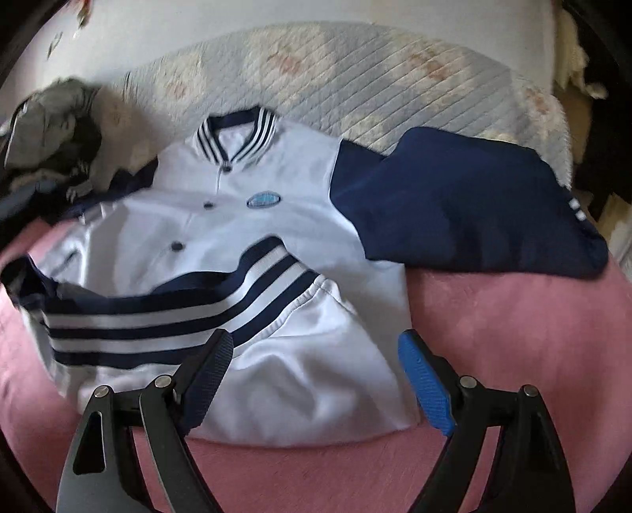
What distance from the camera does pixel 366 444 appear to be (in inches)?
4.95

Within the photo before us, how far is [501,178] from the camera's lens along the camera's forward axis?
224 mm

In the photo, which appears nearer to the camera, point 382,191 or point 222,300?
point 222,300

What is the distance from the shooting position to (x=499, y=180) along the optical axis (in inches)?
8.84

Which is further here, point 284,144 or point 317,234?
point 284,144

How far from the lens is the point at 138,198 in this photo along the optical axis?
1.269ft

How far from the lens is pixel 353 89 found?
1.239 feet

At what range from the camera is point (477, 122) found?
0.347m

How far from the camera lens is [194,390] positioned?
6.9cm

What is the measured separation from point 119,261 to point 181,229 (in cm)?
11.0

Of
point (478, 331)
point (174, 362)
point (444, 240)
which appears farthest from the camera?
point (444, 240)

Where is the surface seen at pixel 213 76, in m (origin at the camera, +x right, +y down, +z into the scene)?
(-0.237, -0.438, 0.395)

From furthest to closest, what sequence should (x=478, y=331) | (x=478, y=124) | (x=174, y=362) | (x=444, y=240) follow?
(x=478, y=124) → (x=444, y=240) → (x=478, y=331) → (x=174, y=362)

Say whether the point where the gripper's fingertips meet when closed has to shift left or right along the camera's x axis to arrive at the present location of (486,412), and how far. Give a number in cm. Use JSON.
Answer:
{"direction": "right", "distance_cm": 5.3}

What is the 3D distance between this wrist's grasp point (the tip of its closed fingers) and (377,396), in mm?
62

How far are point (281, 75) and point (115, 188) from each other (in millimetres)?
462

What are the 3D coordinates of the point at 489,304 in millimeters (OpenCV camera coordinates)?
(178, 39, 201)

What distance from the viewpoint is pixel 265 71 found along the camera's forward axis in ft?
1.251

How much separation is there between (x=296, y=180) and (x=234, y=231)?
17.2cm

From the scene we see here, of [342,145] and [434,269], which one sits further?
[342,145]

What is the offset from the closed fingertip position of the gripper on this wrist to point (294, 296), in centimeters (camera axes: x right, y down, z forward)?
(-1.8, -1.4, 5.3)

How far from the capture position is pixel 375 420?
5.23 inches

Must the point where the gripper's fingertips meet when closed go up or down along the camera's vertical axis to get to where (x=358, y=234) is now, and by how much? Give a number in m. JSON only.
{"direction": "up", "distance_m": 0.075}

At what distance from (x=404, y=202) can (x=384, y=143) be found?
0.207 meters

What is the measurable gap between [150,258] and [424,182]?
372mm

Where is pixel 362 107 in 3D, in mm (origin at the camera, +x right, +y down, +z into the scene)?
(90, -306, 392)

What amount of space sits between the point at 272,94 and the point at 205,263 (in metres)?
0.380
